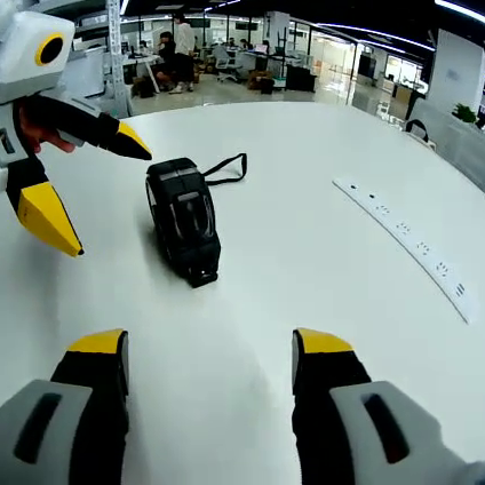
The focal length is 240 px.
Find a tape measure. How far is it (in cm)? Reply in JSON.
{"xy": [184, 217], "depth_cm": 18.5}
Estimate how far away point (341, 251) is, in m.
0.237
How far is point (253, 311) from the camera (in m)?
0.189
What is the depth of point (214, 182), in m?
0.326
